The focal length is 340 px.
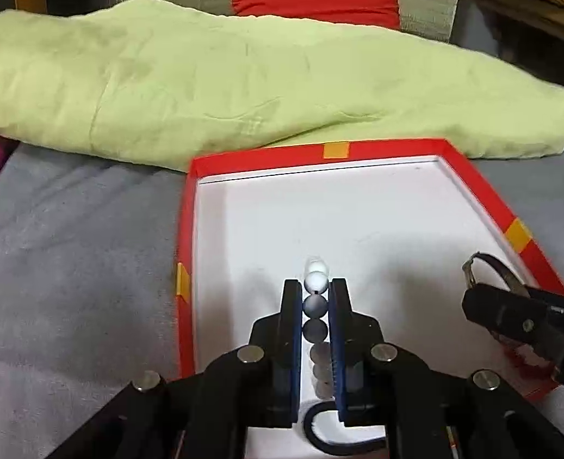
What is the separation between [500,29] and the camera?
0.737 m

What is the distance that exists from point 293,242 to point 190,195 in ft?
0.307

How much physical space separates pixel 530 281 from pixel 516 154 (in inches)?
8.74

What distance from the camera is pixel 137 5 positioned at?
0.463 m

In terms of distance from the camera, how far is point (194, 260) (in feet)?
0.789

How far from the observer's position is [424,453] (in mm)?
44

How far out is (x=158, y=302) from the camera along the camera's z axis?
0.728ft

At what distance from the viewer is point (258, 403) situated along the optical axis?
0.221 feet

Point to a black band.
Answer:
[338,442]

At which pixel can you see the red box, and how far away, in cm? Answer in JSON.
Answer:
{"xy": [522, 236], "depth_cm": 22.7}

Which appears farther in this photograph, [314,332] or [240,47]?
[240,47]

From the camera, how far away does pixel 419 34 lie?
2.497ft

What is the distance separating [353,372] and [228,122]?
26.4 centimetres

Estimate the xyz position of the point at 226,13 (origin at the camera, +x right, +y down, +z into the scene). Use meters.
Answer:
(-0.154, -0.547, 0.721)

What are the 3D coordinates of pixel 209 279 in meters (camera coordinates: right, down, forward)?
(-0.051, 0.036, 0.232)

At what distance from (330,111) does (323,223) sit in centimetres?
12.0

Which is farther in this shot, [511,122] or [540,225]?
[511,122]

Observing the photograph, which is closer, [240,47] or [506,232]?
[506,232]

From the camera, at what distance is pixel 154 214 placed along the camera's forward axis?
28.2cm
